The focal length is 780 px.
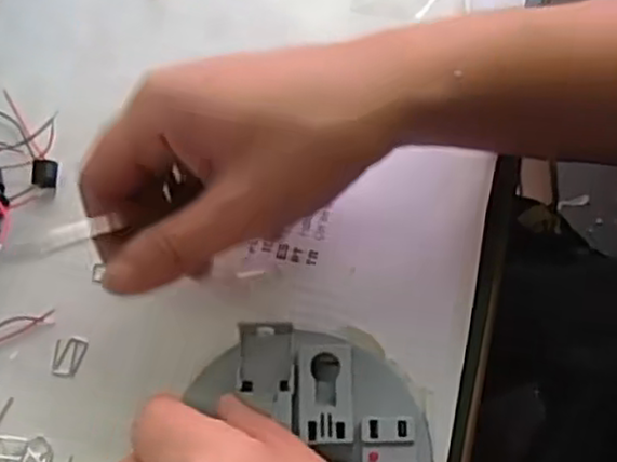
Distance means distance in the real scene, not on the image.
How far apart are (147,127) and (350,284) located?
12.1 cm

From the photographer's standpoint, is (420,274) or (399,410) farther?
(420,274)

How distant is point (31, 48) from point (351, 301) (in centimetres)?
20.3

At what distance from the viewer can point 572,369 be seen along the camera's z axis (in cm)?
42.4

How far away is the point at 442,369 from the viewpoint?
33.0cm

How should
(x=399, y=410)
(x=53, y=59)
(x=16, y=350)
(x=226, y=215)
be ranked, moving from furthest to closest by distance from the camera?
(x=53, y=59)
(x=16, y=350)
(x=399, y=410)
(x=226, y=215)

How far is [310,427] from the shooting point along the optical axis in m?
0.30

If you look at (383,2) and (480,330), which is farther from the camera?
(383,2)

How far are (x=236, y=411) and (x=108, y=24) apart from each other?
21.6cm

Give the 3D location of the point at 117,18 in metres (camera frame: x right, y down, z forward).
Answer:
(-0.096, -0.107, 0.395)

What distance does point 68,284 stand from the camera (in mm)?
345

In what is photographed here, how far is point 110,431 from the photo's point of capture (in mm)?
328

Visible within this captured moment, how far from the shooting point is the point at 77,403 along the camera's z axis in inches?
13.00

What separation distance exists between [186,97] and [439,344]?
15.1cm

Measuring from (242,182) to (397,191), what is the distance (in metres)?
0.10

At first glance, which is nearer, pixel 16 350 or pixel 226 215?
pixel 226 215

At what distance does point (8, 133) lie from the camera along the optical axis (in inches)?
14.49

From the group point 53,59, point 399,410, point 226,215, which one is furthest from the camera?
point 53,59

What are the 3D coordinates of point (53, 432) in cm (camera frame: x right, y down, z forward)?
(-10.5, 8.3, 32.4)

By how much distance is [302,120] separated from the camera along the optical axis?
10.46 inches

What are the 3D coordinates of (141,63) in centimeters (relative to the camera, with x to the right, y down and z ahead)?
(-8.2, -8.3, 38.5)

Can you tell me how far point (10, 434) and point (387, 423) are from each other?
0.504ft

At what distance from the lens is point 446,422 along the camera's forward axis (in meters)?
0.32
